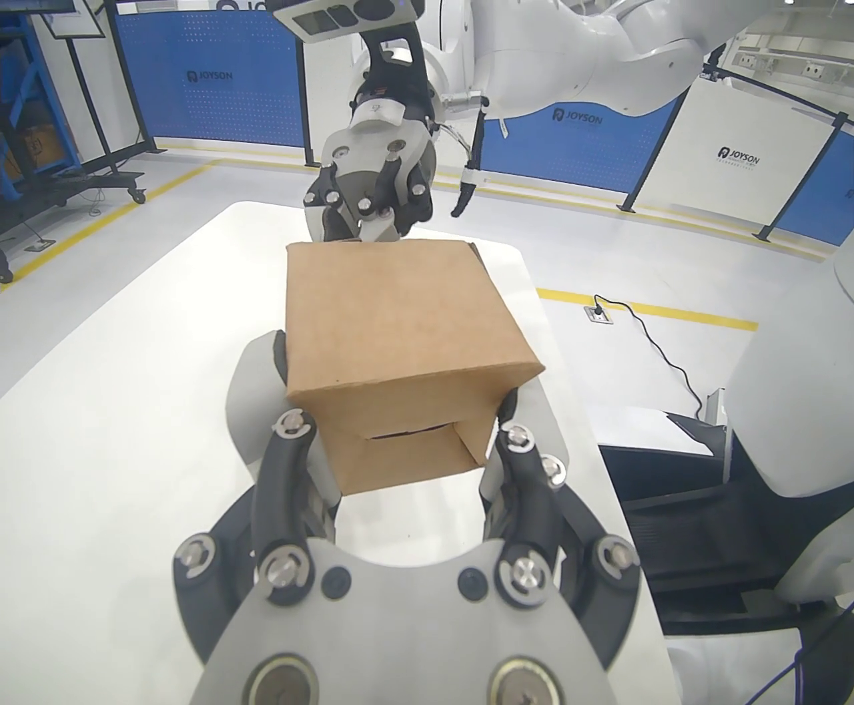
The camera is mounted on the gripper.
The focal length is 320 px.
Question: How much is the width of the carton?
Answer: Around 76 millimeters across.

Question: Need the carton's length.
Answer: Approximately 109 millimeters.

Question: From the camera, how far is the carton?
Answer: Approximately 107 millimeters.

